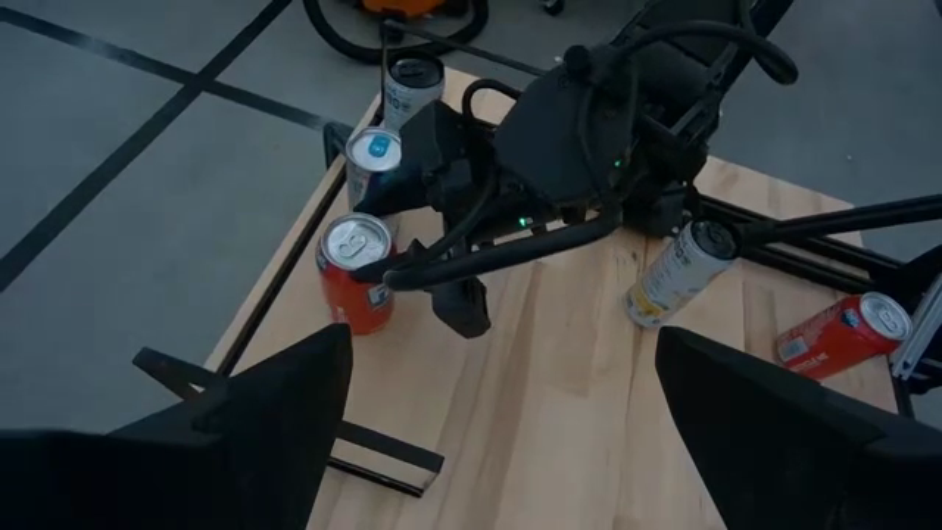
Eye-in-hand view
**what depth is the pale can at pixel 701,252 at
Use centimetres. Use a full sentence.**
Looking through the camera, the pale can at pixel 701,252 is about 45 centimetres away.

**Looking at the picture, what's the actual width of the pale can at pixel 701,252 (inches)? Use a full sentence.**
The pale can at pixel 701,252 is roughly 2 inches across.

